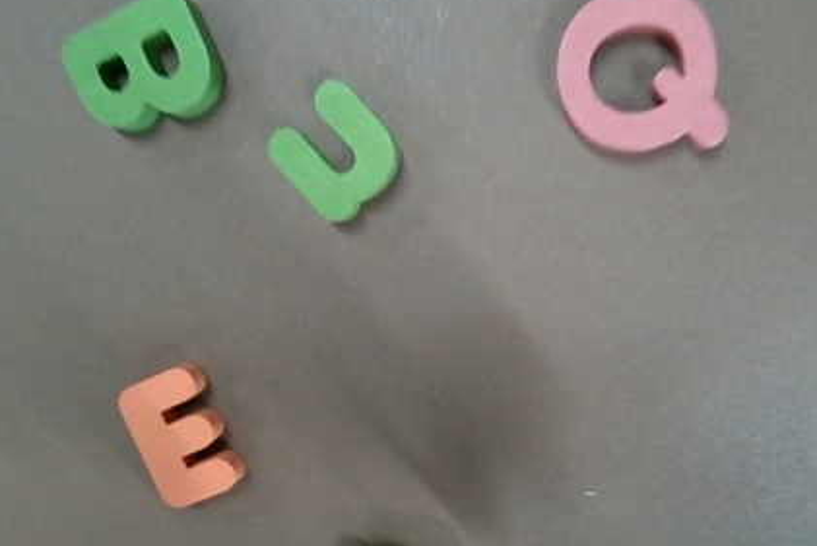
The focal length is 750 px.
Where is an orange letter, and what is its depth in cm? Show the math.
Position in the image: (175, 443)
Edges: (156, 375), (209, 498)
Size in the image = sqrt((209 - 156)^2 + (498 - 375)^2) = 134 px
Real size ≈ 3.2 cm
Distance = focal length * real size / size in the image = 750 * 3.2 / 134 = 17.9 cm
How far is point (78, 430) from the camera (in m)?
0.189
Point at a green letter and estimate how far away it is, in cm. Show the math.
Position in the image: (115, 67)
Edges: (81, 100), (210, 36)
Size in the image = sqrt((210 - 81)^2 + (100 - 36)^2) = 144 px
Real size ≈ 3.3 cm
Distance = focal length * real size / size in the image = 750 * 3.3 / 144 = 17.2 cm
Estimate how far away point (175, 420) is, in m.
0.180
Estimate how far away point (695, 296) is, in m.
0.167
